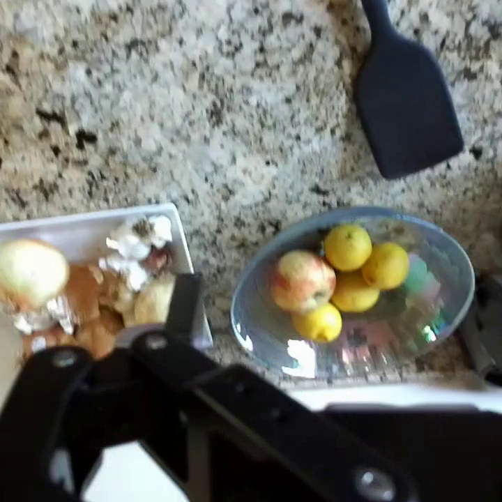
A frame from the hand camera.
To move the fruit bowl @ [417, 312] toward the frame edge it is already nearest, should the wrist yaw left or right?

Left

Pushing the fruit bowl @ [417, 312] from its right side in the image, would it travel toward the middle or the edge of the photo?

The middle

